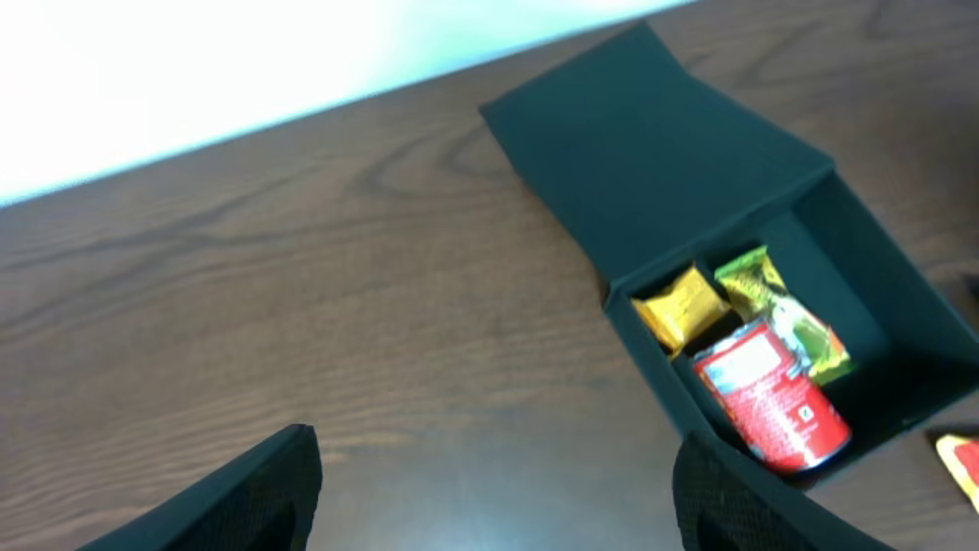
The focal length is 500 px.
Operator: Suppose the green packet at column 750, row 277 gets flicked horizontally so it leaves the picture as soon as possible. Does it go right or left?
Robot: right
Operator: Which side border of the image, right or left, has less space between it and the yellow packet at column 681, row 311?
Robot: right
